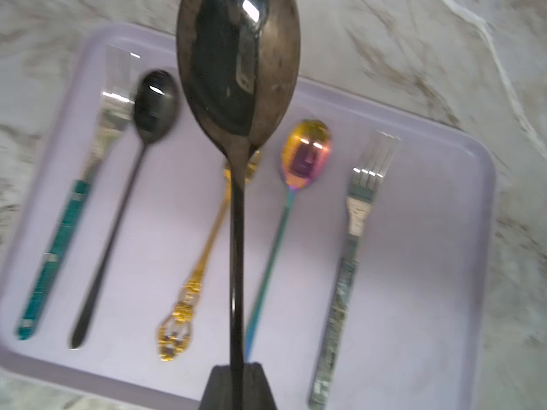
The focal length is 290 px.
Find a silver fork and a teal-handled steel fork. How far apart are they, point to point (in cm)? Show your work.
Silver fork: at (371, 168), depth ≈ 26.5 cm
Teal-handled steel fork: at (115, 112), depth ≈ 24.7 cm
Gap in the image plane ≈ 22.8 cm
Depth gap = 26.5 - 24.7 = 1.8 cm
Straight-line distance = sqrt(gap in the image plane^2 + depth gap^2) = sqrt(22.8^2 + 1.8^2) = 22.9 cm
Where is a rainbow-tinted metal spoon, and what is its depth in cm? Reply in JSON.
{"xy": [307, 150], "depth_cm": 24.1}
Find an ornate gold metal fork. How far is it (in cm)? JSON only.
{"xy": [176, 326], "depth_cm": 23.0}
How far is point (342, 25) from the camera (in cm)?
28.5
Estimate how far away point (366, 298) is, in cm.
24.8
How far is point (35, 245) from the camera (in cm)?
22.8
